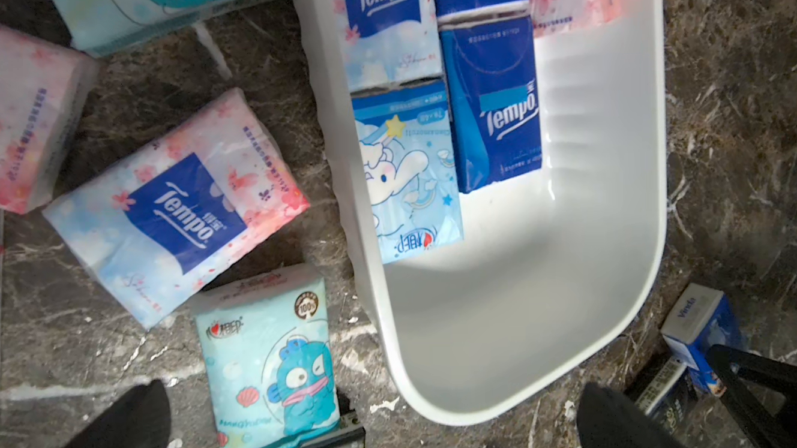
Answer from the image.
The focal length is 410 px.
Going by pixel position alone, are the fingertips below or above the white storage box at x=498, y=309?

Below

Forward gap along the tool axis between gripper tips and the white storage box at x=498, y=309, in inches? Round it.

4

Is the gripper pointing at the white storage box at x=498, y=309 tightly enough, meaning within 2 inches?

No

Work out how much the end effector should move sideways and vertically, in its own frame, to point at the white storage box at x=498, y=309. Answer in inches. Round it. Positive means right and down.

3, 3

